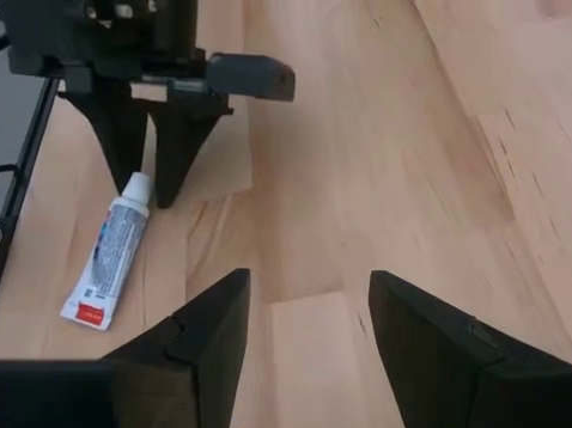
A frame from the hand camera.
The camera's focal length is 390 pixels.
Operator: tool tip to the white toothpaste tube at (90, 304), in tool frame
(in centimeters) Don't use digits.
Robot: Thirteen centimetres left / eight centimetres down / eleven centimetres forward
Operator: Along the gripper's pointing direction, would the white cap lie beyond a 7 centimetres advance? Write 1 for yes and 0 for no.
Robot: 1
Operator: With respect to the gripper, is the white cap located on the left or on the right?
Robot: Left
